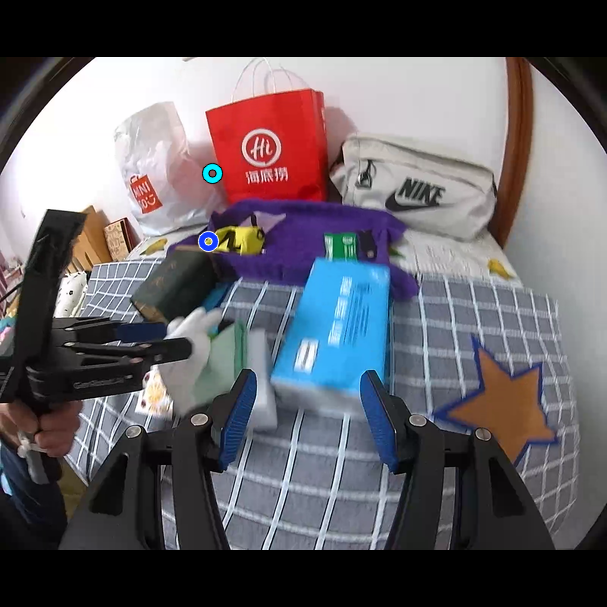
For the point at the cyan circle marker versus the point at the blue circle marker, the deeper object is the point at the cyan circle marker.
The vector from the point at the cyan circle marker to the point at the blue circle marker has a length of 310 mm.
